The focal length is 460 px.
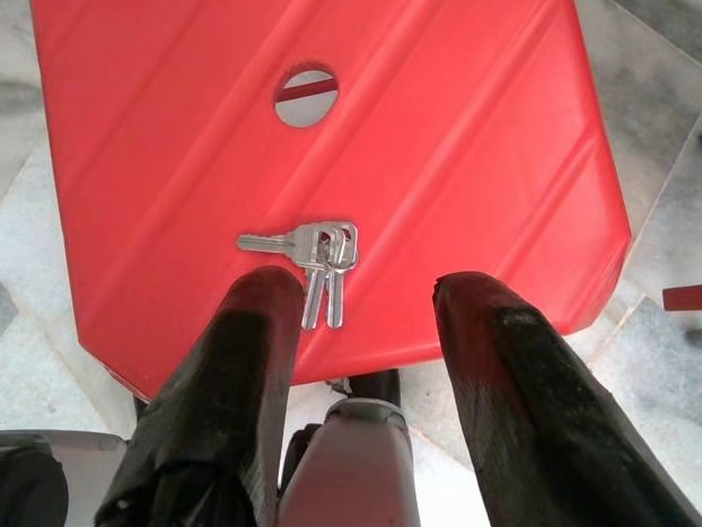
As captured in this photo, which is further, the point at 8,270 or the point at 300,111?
the point at 8,270

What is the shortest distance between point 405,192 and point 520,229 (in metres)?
0.054

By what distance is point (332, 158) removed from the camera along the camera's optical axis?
0.211 m

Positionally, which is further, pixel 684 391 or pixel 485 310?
pixel 684 391

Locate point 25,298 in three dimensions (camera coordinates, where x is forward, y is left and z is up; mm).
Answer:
(702, 507, -54)

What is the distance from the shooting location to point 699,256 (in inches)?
24.20

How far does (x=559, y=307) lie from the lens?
20.2 cm

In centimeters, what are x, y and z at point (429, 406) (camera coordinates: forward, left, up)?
(63.3, -10.7, -19.8)

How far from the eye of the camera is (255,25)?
21.9 centimetres

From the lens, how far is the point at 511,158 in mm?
205

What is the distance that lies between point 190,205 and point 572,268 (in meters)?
0.179

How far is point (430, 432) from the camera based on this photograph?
2.069ft

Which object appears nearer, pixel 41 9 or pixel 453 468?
pixel 41 9

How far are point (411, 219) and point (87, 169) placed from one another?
162 mm

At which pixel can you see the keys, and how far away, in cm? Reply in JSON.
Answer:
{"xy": [314, 253], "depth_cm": 20.7}

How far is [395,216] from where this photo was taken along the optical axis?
208mm

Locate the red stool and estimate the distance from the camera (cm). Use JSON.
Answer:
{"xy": [444, 160], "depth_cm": 20.7}

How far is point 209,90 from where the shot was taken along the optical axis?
0.721 ft

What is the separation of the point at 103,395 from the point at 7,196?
353 mm
